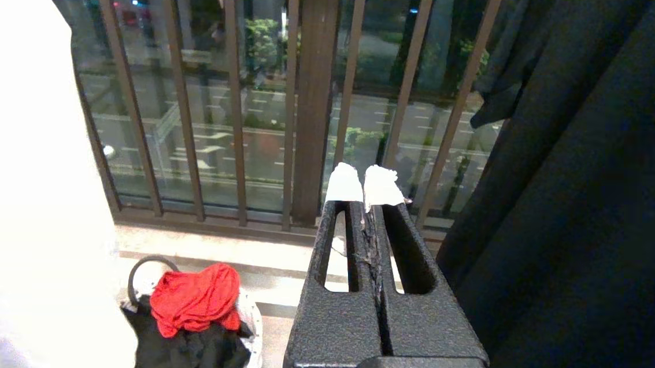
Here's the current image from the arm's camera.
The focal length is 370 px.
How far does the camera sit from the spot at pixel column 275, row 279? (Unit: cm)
About 110.1 centimeters
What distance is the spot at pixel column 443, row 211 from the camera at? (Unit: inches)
About 41.7 inches
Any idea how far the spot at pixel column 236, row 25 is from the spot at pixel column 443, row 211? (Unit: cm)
About 71.7 centimeters
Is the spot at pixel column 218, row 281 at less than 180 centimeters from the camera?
Yes
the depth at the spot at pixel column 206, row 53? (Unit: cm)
About 83.8 centimeters
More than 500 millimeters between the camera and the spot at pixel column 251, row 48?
Yes
